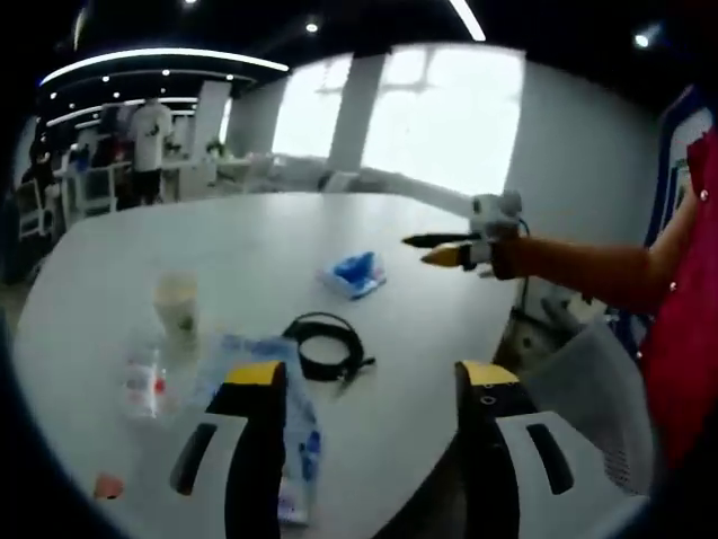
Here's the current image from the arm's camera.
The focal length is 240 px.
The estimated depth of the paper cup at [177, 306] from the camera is 21 cm.
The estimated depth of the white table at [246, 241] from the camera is 58 cm.
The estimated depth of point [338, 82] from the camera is 278 cm.
